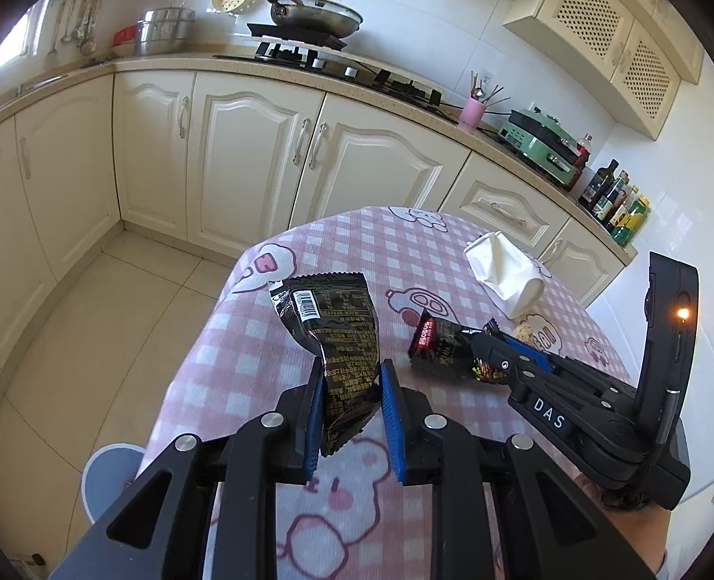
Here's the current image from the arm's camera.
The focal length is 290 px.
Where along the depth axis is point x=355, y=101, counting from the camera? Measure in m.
0.611
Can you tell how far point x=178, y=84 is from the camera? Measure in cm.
57.0
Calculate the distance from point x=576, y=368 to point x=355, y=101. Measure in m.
0.716
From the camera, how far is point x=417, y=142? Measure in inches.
26.2
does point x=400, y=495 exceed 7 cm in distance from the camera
Yes
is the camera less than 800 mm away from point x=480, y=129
No
